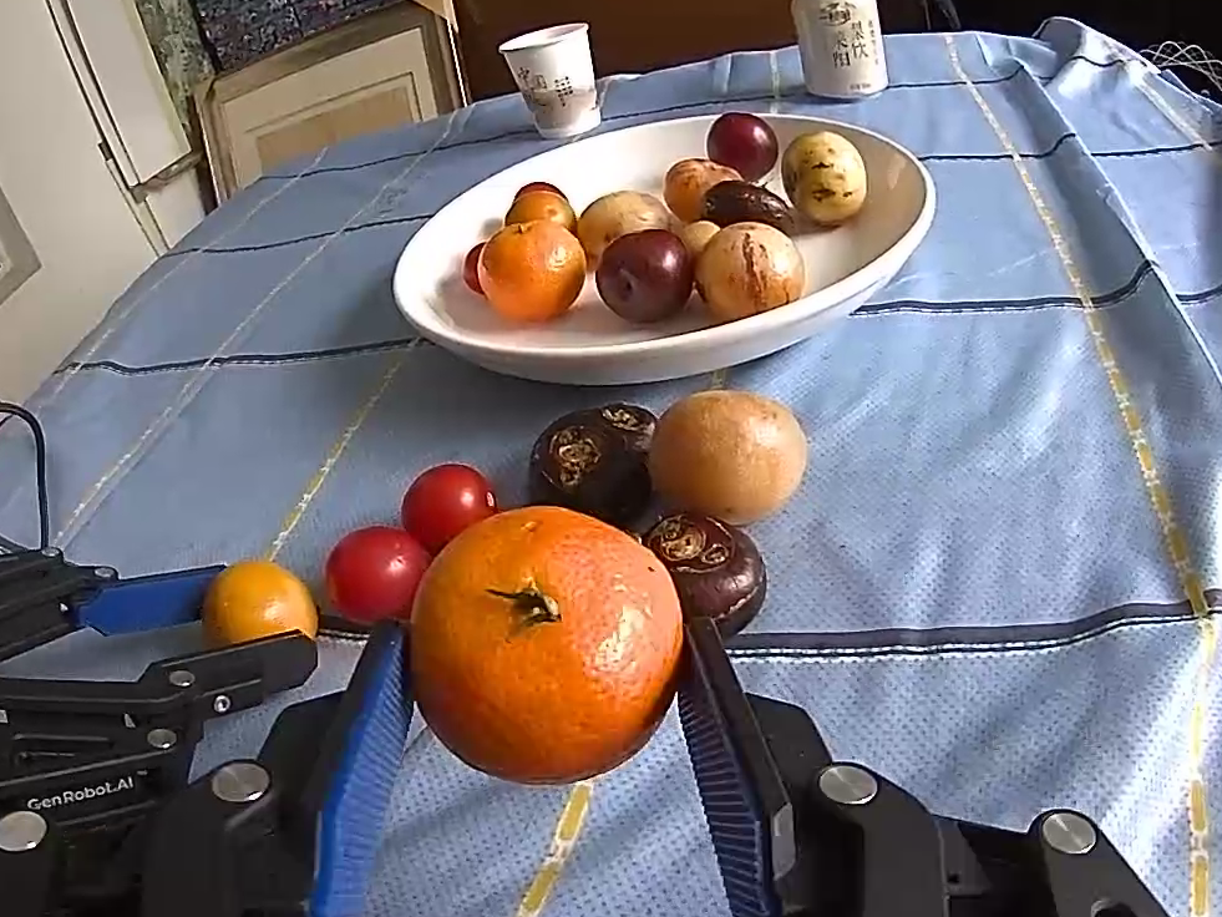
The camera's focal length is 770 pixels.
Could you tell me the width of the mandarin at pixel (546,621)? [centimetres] 4.0
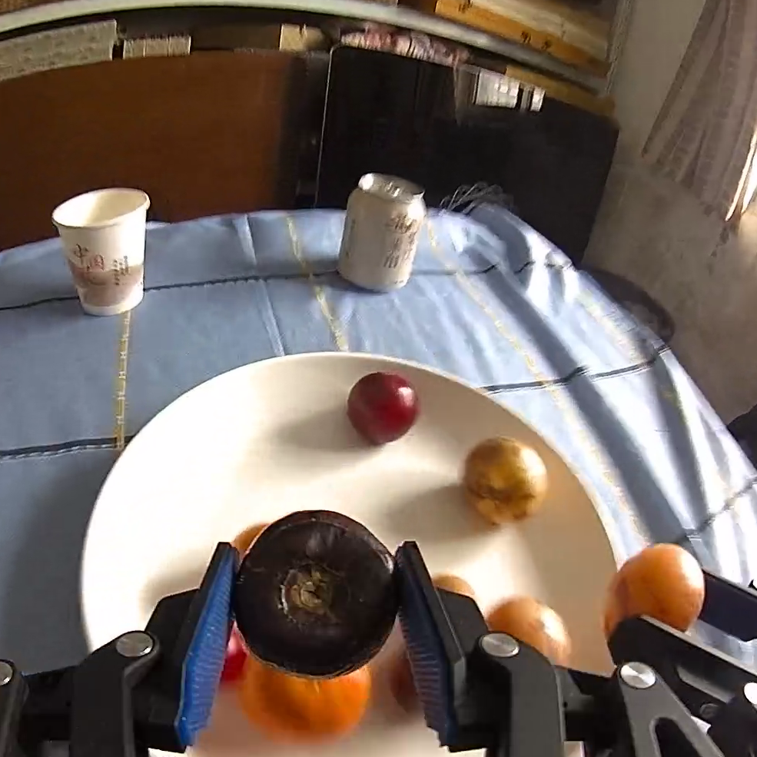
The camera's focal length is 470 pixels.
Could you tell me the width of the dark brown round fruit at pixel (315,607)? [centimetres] 4.0
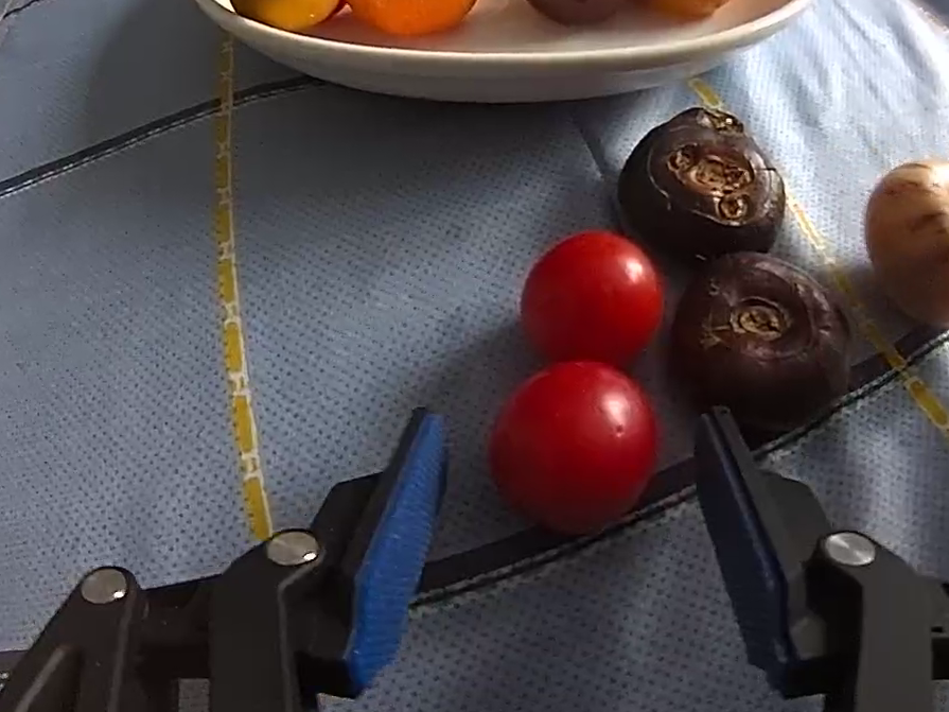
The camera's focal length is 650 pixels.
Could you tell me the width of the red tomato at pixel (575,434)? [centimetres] 2.9
